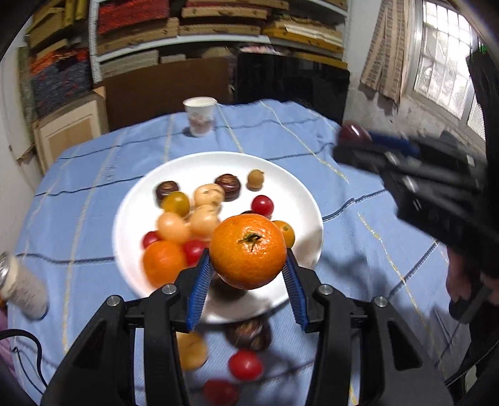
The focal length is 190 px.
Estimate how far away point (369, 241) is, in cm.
24.1
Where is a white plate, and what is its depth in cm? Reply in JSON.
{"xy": [295, 206], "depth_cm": 26.1}
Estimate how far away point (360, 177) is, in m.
0.351
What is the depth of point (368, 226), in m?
0.263
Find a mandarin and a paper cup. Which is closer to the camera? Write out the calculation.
Mandarin: pixel (248, 253), depth ≈ 9.3 cm
Paper cup: pixel (200, 109), depth ≈ 36.8 cm
Compare the depths: 9.3 < 36.8
Closer to the camera: mandarin
